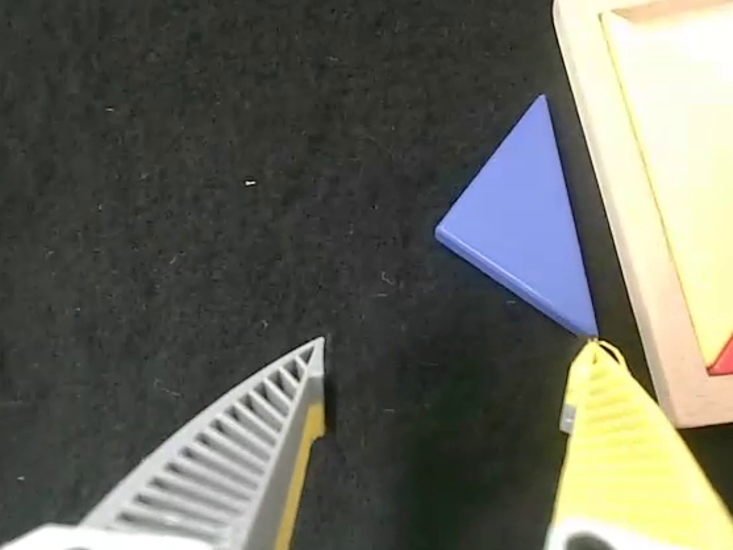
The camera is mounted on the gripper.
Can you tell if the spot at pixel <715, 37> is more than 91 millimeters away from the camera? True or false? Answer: True
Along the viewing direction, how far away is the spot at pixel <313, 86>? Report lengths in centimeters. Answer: ~17.6 centimeters
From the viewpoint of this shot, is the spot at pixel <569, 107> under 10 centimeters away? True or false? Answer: False
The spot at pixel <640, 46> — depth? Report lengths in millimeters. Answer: ~158 millimeters
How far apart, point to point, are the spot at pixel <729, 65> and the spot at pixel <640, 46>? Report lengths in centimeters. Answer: ~2.3 centimeters
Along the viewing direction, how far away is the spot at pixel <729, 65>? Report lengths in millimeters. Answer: ~155 millimeters
